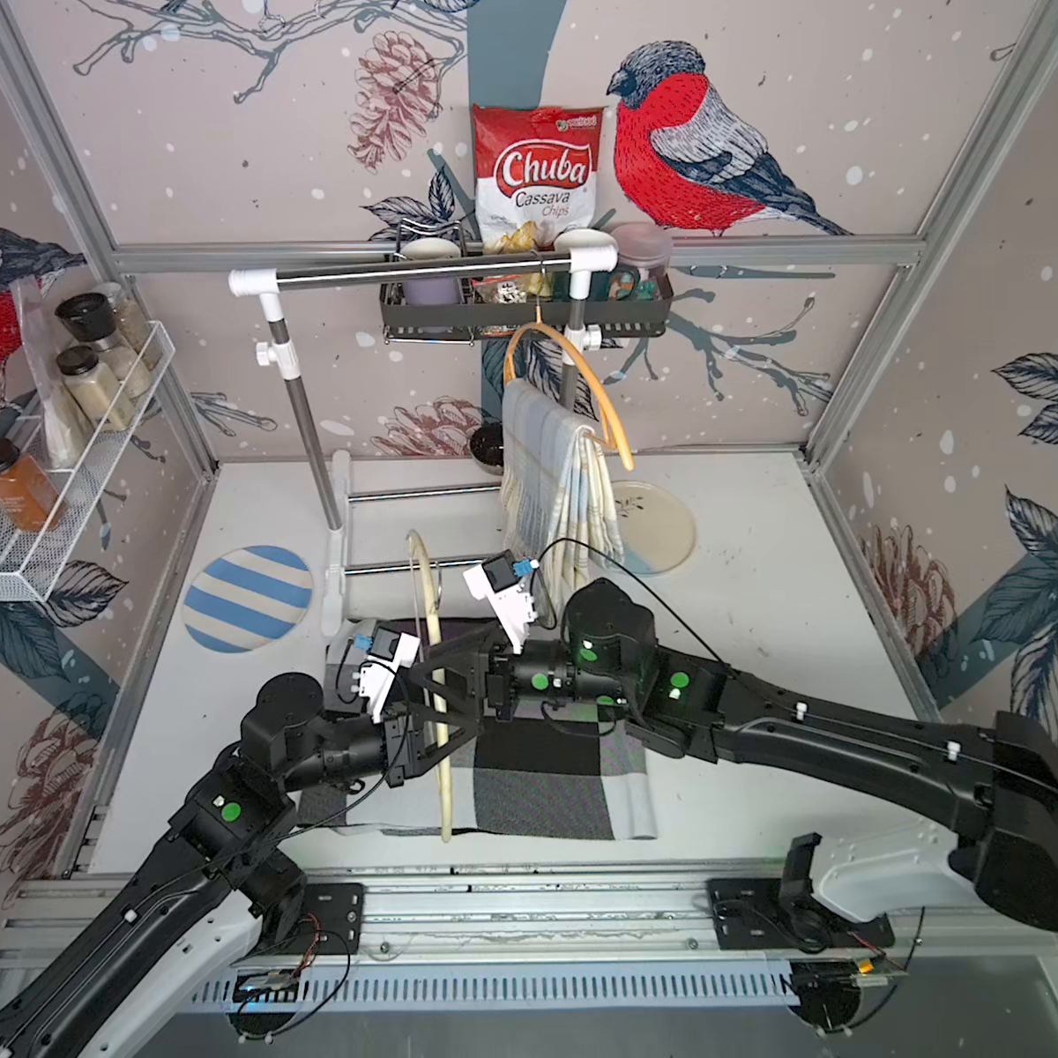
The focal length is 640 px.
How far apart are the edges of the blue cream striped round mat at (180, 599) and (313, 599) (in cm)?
21.4
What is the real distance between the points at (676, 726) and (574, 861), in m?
0.375
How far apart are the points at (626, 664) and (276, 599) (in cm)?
67.2
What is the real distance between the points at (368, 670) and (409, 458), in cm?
67.2
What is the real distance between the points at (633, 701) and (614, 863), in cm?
36.5
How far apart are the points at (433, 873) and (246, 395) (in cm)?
84.7
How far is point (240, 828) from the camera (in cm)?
53.6
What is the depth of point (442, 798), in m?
0.658
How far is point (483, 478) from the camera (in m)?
1.196
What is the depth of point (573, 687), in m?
0.582
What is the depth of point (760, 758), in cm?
51.6
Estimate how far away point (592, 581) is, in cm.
56.9
